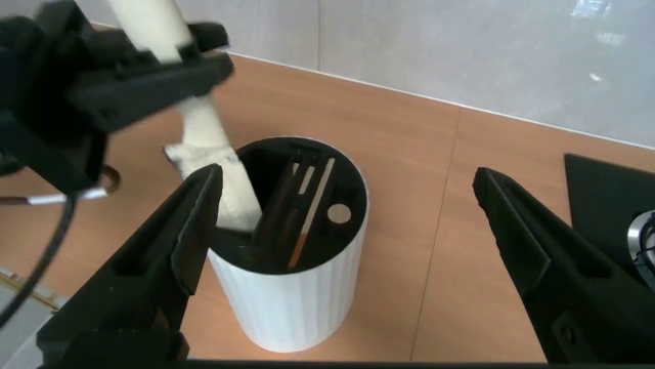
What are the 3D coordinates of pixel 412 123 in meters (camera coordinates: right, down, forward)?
(0.174, -0.119, 0.665)

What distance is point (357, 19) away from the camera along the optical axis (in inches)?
25.85

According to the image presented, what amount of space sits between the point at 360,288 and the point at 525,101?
0.506 m

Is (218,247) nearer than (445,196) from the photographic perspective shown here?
Yes

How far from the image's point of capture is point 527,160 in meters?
0.595

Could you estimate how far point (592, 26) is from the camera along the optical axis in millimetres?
523

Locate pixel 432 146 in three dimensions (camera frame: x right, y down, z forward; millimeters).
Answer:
(200, -69, 626)

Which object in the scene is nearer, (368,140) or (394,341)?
(394,341)

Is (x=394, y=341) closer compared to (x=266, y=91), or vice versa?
(x=394, y=341)

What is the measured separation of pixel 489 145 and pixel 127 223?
0.635 meters

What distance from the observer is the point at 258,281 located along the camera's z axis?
9.79 inches

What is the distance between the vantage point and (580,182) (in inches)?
20.86

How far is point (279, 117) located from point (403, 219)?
1.101ft

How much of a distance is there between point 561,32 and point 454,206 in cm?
33.9

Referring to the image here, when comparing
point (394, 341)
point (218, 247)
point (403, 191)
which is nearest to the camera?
point (218, 247)

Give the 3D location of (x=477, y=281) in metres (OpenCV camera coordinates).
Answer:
(0.210, 0.136, 0.458)

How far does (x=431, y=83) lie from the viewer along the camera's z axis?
2.298 ft

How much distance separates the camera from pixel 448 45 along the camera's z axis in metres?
0.630

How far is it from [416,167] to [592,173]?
0.280 metres

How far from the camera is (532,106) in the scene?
0.658 meters

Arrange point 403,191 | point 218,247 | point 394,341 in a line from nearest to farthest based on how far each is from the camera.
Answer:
1. point 218,247
2. point 394,341
3. point 403,191

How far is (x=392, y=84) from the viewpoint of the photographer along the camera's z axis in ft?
2.422

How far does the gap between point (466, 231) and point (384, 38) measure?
1.338 feet
